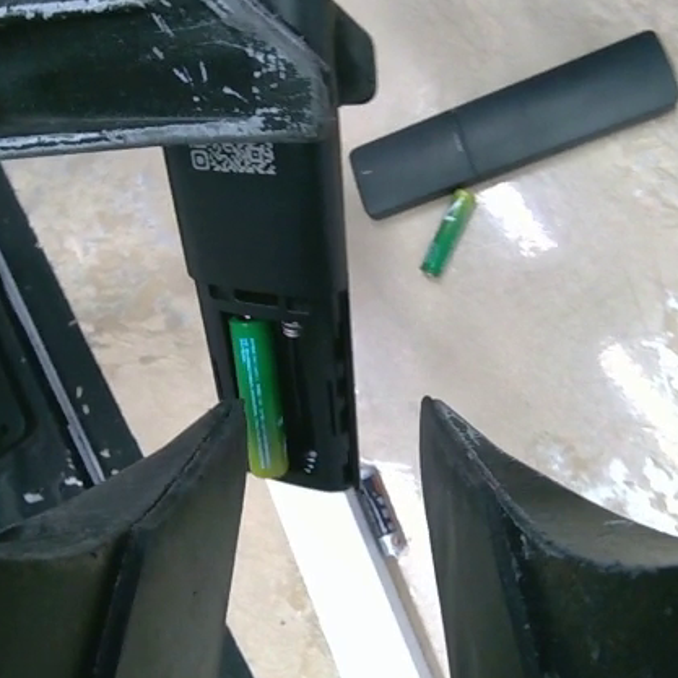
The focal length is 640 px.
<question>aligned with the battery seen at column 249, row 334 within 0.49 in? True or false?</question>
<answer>False</answer>
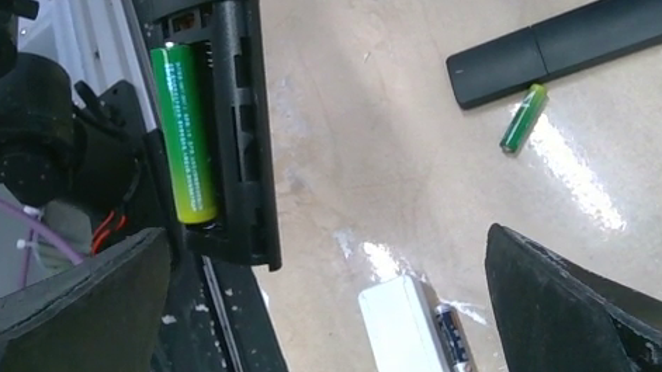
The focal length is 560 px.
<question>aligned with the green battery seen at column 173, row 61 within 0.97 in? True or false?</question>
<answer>False</answer>
